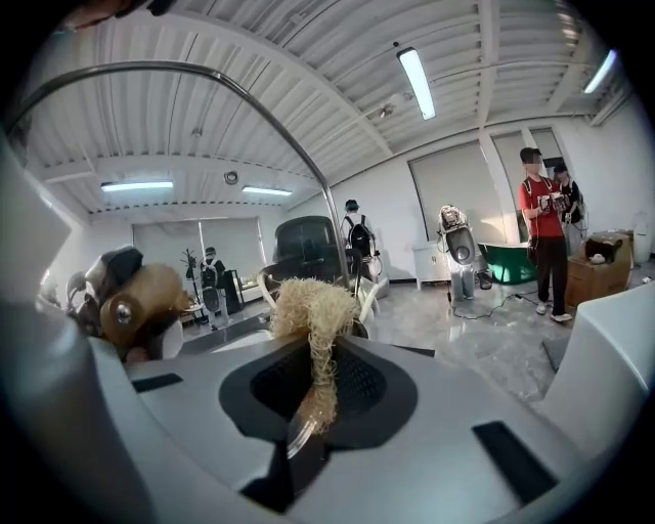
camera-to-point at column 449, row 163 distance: 2.2m.
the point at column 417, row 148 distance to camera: 2.5m.
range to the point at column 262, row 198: 4.1m.
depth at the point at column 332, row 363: 0.1m.
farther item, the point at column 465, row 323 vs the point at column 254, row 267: The point at column 254, row 267.
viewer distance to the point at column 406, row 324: 1.6m.
